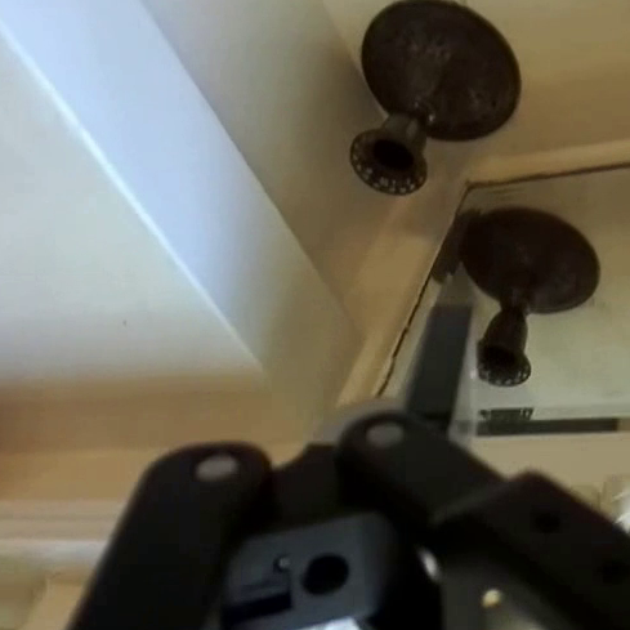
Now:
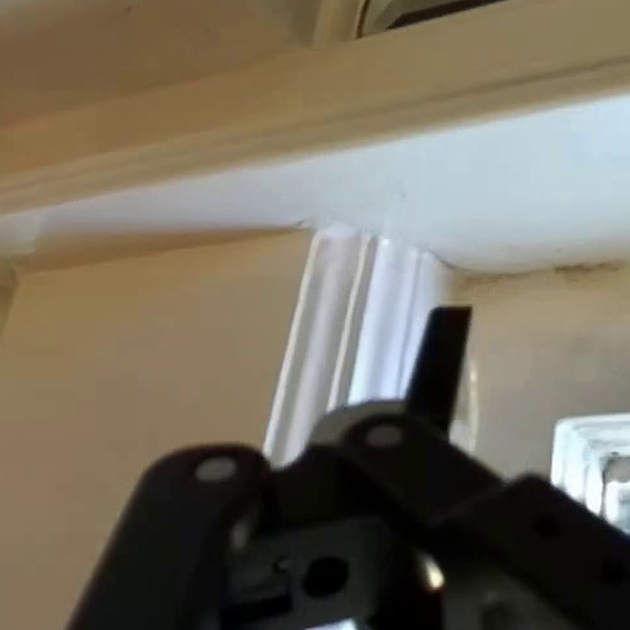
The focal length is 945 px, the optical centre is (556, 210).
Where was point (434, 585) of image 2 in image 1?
on the gripper
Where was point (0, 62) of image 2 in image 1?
[86, 408]
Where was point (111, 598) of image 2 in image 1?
on the gripper
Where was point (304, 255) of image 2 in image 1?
hidden
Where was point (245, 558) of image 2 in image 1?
on the gripper
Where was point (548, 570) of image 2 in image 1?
on the gripper
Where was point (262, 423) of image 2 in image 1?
out of view
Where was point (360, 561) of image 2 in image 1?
on the gripper
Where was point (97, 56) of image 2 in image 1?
[159, 418]
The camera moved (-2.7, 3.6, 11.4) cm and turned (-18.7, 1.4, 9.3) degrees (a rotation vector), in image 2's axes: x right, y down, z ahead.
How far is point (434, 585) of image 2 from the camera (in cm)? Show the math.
Match in image 1: it moves with the camera, so can't triangulate
Depth by eye ≈ 10.0 cm
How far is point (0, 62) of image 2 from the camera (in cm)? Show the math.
Match in image 1: (86, 408)
Lens distortion: small
With the camera's turn undone = (86, 408) rotated by (18.7, -1.4, -9.3) degrees = (83, 172)
Disparity in y = 172 − 62 = 110 px
Pixels from centre = 172 − 210 = -38 px
Depth = (focal length × move down − pixels from centre × move ahead) / disparity = (945 × 3.6 − (-38) × 11.4) / 110 = (3402 − (-433.2)) / 110 = 3835.2 / 110 = 34.9 cm
